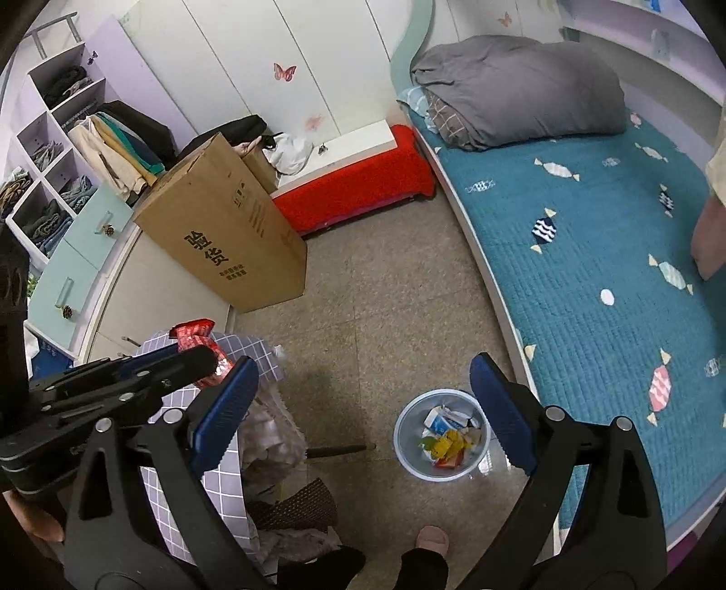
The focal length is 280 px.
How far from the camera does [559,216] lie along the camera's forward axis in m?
0.616

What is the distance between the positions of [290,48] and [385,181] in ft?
2.876

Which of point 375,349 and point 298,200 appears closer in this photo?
point 375,349

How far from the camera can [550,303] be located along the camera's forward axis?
20.13 inches

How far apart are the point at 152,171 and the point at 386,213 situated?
125.3cm

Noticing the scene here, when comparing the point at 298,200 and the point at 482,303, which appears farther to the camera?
the point at 298,200

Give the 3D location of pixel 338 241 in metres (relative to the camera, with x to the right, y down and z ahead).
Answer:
(-0.148, -0.207, 1.517)

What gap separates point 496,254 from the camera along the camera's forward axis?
2.106 feet

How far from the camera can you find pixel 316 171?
1290 millimetres

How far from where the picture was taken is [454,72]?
824 mm

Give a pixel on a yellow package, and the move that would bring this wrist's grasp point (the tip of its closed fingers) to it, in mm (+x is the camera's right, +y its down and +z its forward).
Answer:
[447,443], offset (235, 433, 551)

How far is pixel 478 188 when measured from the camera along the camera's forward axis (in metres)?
0.781

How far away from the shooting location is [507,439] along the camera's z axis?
0.238 feet

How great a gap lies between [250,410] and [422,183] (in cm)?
127.6

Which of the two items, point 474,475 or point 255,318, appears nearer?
point 474,475

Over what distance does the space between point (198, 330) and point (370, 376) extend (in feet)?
3.109

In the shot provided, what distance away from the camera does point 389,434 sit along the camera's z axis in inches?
34.20

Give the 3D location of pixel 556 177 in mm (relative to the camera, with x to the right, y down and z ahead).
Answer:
(603, -322, 690)

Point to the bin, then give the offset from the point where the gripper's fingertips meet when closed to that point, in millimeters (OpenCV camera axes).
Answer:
(408, 462), offset (108, 427, 464)
